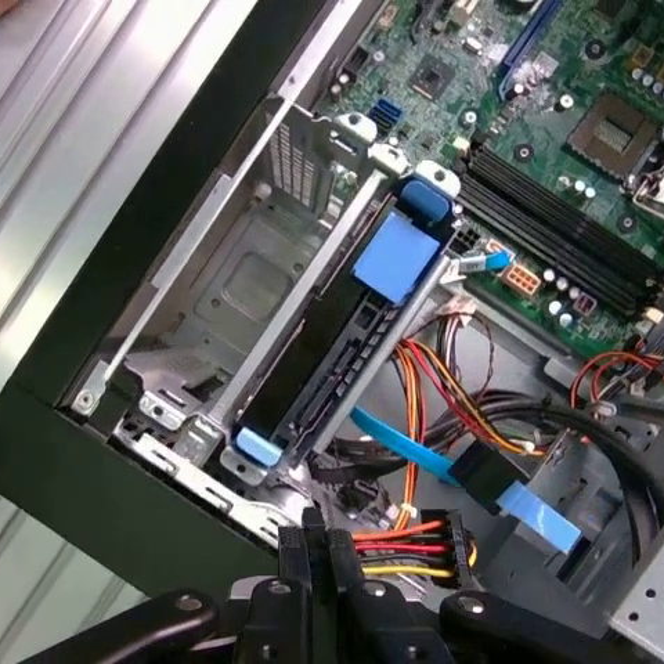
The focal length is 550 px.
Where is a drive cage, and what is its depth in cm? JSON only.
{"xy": [238, 278], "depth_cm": 34.8}
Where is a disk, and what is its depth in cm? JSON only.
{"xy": [339, 340], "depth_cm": 19.7}
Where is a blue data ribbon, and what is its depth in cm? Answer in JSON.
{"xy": [425, 455], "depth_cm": 23.1}
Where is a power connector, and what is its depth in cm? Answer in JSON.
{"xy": [457, 549], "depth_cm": 16.8}
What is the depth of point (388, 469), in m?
0.278
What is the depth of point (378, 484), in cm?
28.6
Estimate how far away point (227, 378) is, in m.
0.334
